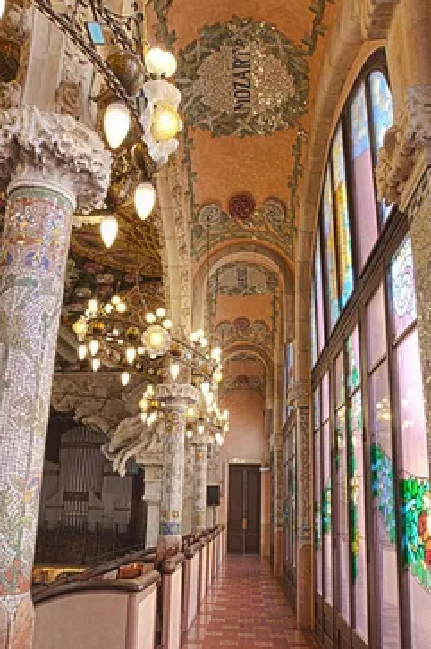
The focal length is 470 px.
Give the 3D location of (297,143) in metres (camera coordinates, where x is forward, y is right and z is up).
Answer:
(7.49, 1.26, 2.67)

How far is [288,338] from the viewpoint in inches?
384

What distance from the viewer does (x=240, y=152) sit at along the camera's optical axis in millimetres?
7962

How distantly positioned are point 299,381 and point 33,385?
231 inches

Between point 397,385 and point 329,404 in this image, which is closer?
point 397,385

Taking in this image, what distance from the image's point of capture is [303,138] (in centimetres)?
720

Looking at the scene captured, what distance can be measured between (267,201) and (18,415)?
7.15m

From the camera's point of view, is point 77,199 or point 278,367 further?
point 278,367

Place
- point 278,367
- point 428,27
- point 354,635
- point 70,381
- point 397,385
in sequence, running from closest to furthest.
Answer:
point 428,27, point 397,385, point 354,635, point 278,367, point 70,381

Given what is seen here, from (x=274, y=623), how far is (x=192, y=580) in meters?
1.50

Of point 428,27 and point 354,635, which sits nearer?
point 428,27

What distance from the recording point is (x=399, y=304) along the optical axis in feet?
11.7

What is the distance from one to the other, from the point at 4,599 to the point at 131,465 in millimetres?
15806

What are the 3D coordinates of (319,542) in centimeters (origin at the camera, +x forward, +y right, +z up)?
(657, 153, -323)

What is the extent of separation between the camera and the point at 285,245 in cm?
926

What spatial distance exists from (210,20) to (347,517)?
19.0 ft

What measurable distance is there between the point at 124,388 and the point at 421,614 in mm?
13090

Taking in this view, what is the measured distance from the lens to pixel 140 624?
3.33 meters

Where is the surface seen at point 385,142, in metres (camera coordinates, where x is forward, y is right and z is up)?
(2.73, 0.95, 0.99)

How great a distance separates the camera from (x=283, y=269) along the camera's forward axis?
31.8ft

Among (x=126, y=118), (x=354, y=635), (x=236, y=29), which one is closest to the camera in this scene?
(x=126, y=118)

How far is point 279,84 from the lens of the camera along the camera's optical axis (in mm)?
6585

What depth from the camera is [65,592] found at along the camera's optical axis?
11.2ft
